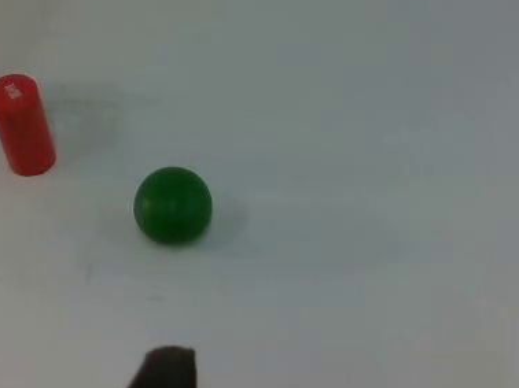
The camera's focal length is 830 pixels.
In the frame, the red cylinder located at 11,95 relative to the green ball located at 173,200 is on the left.
For the red cylinder located at 11,95 versus the green ball located at 173,200 in the camera frame, the vertical direction is up.
